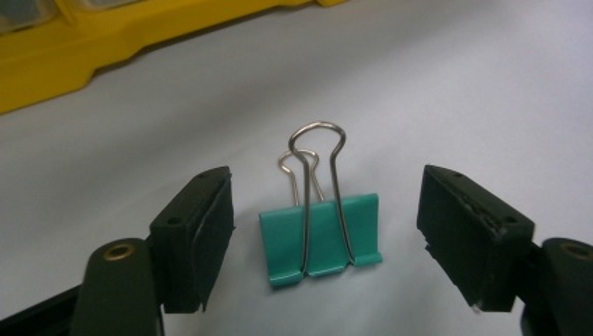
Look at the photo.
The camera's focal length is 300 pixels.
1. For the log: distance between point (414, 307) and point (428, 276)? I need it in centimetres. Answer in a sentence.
Measured point to point, point (414, 307) and point (428, 276) are 1.3 cm apart.
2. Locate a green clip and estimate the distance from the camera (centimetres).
(320, 237), 10.9 cm
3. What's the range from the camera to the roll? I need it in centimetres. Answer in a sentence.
I don't see any roll in this image.
